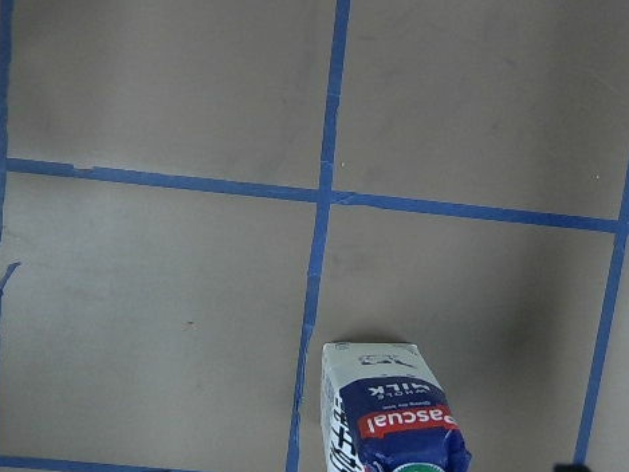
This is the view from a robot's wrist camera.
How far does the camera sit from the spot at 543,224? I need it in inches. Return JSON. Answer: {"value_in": 19.2}
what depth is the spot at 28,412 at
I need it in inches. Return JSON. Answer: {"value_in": 19.4}
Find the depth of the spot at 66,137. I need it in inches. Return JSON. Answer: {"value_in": 18.3}
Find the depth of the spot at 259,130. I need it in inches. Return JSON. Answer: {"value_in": 18.5}
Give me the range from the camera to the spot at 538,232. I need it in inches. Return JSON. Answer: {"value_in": 19.2}
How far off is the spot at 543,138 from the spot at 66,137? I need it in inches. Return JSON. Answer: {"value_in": 14.1}
